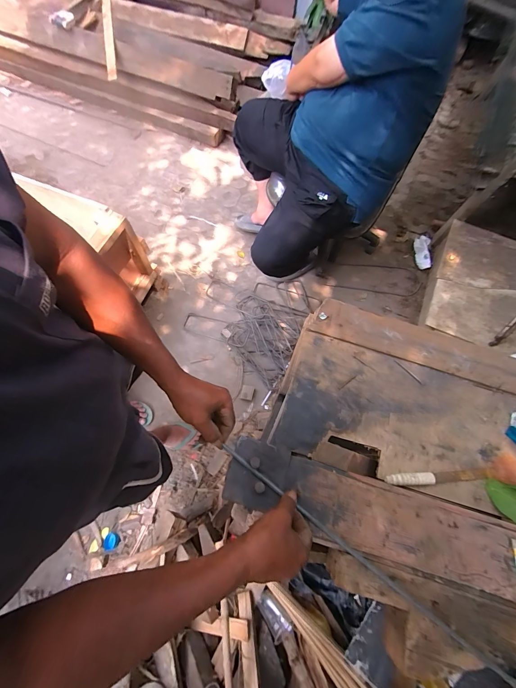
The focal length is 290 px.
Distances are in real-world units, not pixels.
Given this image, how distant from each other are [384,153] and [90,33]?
2010 millimetres

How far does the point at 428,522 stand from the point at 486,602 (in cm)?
12.7

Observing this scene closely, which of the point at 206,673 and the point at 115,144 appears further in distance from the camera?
the point at 115,144

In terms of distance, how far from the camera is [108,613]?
11.39 inches

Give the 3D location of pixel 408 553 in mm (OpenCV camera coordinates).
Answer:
(233, 324, 451)

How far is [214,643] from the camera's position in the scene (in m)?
0.82

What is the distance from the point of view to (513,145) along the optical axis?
107.8cm

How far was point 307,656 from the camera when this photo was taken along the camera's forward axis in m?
0.71

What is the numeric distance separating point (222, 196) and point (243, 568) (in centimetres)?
179.0

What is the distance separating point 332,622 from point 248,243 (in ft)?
5.02

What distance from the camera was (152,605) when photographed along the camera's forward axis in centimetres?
30.2

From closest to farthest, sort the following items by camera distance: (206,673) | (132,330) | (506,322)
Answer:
(132,330)
(206,673)
(506,322)

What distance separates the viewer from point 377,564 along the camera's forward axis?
1.468 feet

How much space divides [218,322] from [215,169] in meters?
1.02

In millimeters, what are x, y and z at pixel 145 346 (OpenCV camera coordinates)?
(-161, 4, 416)

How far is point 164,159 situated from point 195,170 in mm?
214

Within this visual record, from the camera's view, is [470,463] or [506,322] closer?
[470,463]

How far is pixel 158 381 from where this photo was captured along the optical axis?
17.44 inches

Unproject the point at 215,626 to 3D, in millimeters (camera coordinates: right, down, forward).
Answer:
(-117, 780, 805)

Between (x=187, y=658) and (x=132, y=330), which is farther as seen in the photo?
(x=187, y=658)

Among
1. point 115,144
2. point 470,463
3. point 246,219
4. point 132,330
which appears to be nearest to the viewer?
point 132,330

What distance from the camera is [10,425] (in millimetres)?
216

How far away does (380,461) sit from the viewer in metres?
0.54
